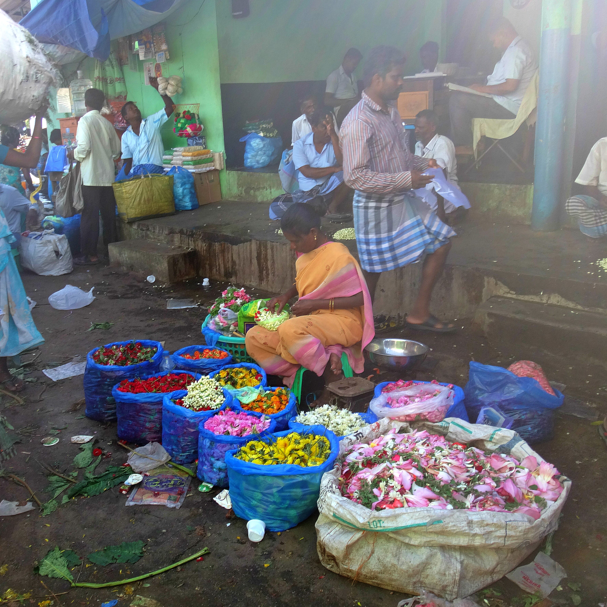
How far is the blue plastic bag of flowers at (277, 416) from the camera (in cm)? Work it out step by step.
Opposite edges: (232, 406), (297, 406)
Real size ≈ 33.8 cm
Size in the image = 297 - 232 = 65 px
Focal length ≈ 600 px
Depth = focal length · real size / size in the image = 600 · 33.8 / 65 = 312.0 cm
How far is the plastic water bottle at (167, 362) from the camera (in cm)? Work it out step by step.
Opposite edges: (167, 350), (167, 371)
Real size ≈ 14.1 cm
Size in the image = 371 - 350 = 21 px
Depth = focal length · real size / size in the image = 600 · 14.1 / 21 = 402.9 cm
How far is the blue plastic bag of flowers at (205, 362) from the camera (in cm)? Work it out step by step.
Opposite edges: (171, 355), (231, 363)
Real size ≈ 38.4 cm
Size in the image = √((231 - 171)² + (363 - 355)²) = 61 px
Depth = focal length · real size / size in the image = 600 · 38.4 / 61 = 377.7 cm
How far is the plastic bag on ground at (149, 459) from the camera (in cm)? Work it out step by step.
Opposite edges: (130, 466), (165, 450)
Real size ≈ 21.8 cm
Size in the image = √((165 - 130)² + (466 - 450)²) = 38 px
Depth = focal length · real size / size in the image = 600 · 21.8 / 38 = 344.2 cm
